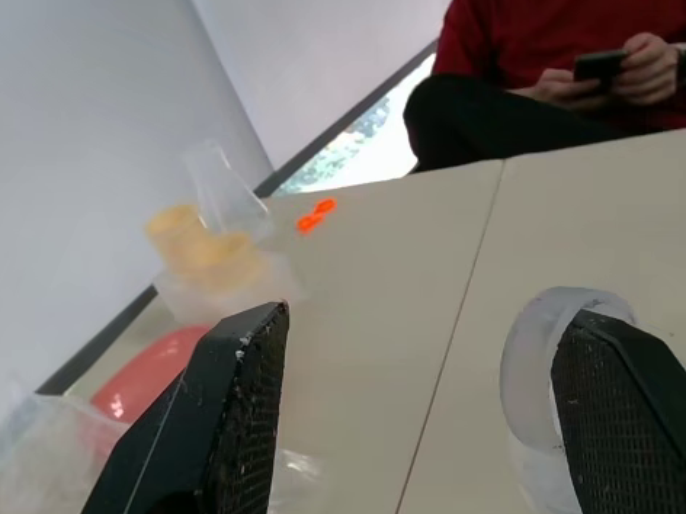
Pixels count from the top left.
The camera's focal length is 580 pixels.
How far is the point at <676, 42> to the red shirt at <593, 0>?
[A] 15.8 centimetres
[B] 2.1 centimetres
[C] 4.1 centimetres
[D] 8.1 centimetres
A
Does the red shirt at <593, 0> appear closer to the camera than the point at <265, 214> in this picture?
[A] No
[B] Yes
A
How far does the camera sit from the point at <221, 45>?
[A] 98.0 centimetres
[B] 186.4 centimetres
A
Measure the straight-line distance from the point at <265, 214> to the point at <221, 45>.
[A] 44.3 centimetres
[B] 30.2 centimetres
A
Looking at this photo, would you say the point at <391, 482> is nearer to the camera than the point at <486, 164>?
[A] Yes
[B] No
A
